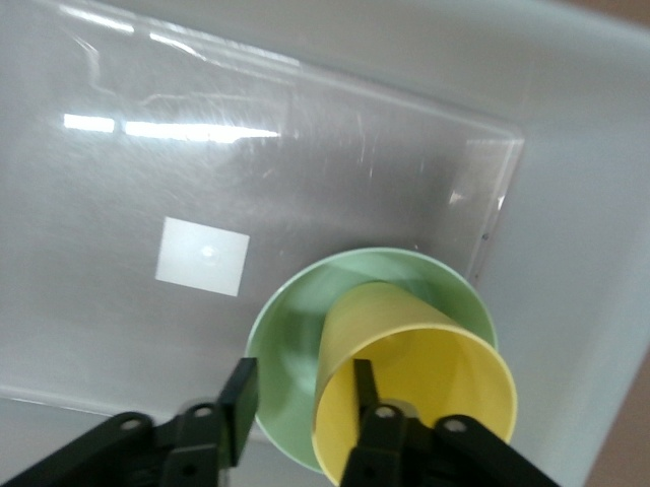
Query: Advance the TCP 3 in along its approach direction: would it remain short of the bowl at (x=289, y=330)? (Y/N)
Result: N
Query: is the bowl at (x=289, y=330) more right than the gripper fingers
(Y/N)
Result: N
